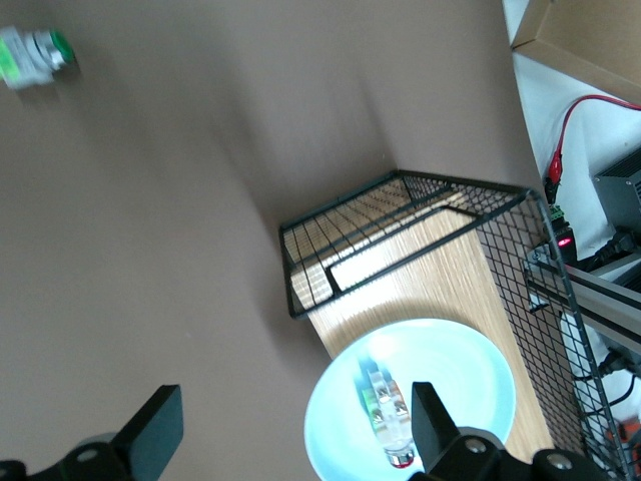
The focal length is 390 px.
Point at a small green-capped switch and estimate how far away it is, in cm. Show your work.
Position in the image: (30, 55)
Endpoints: (38, 30), (38, 85)
Size in the image = 85 − 30 = 55 px
Physical size ≈ 4.9 cm
Depth = focal length × physical size ÷ size in the image = 390 × 4.9 ÷ 55 = 34.7 cm
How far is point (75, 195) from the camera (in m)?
0.416
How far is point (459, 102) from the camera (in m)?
0.451
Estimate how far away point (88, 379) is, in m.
0.468
